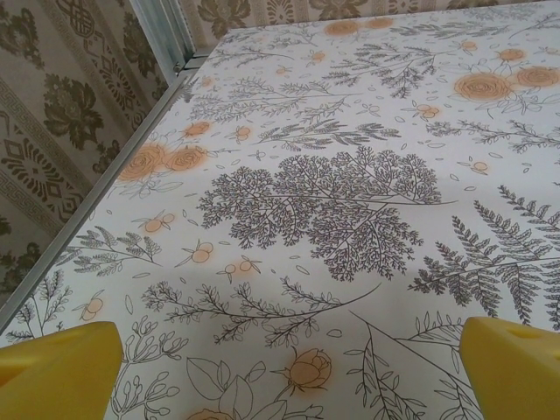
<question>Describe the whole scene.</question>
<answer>A white surface printed with dark leafy branches and orange flowers fills most of the view, with nothing set down on it. Beige and brown patterned wallpaper is visible behind it and to the left. Two yellow gripper fingers show at the lower left and lower right edges.</answer>
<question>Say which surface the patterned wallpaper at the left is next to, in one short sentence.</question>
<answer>The wallpaper is next to the white tabletop with printed plants and flowers.</answer>
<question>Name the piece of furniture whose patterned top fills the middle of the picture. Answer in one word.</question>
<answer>Table</answer>
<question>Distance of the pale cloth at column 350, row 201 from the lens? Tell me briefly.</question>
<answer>Its depth is about 0.214 m.</answer>
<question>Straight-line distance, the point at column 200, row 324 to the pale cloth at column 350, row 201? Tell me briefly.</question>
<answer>Looks like 0.113 m.</answer>
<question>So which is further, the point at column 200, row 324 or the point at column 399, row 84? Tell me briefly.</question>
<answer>The point at column 399, row 84, it's more distant.</answer>
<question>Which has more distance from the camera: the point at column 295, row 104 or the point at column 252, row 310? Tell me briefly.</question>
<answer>The point at column 295, row 104, it's more distant.</answer>
